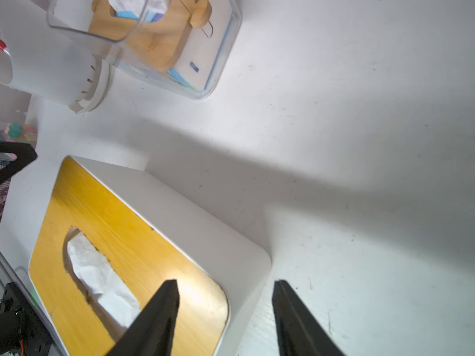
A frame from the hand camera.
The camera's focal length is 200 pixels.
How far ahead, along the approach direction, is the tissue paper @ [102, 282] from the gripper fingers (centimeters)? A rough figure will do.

Looks like 5 centimeters.

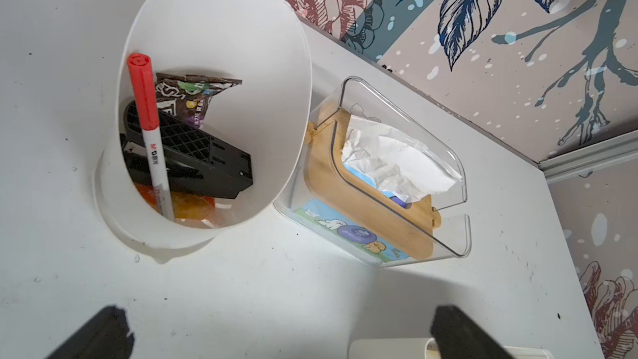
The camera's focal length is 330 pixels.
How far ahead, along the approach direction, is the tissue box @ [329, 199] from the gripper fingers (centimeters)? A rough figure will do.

Looks like 18 centimeters.

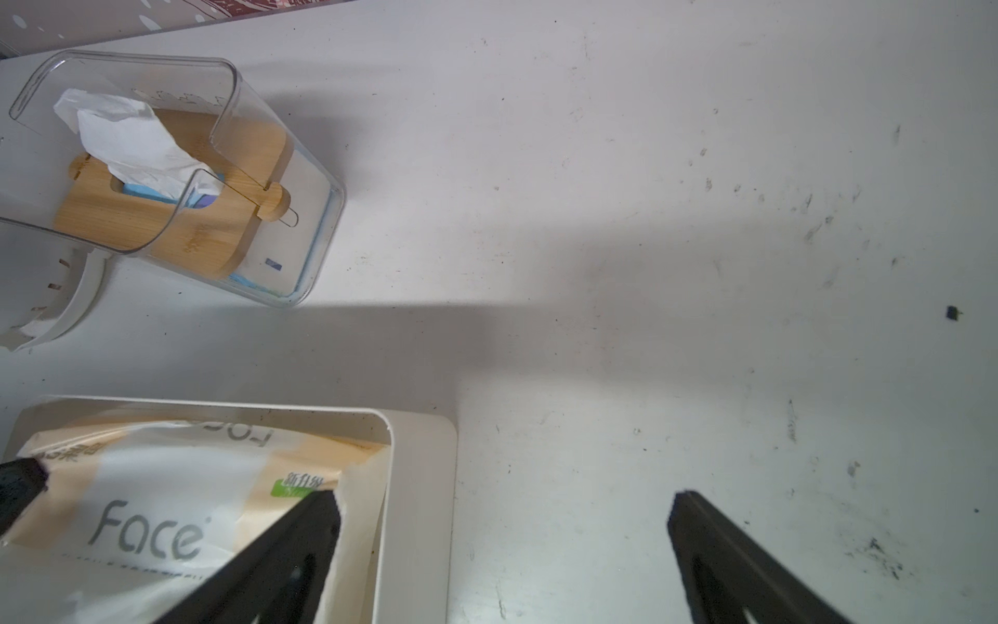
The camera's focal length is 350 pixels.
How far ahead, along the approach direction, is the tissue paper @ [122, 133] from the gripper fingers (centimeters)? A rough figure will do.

Looks like 15 centimeters.

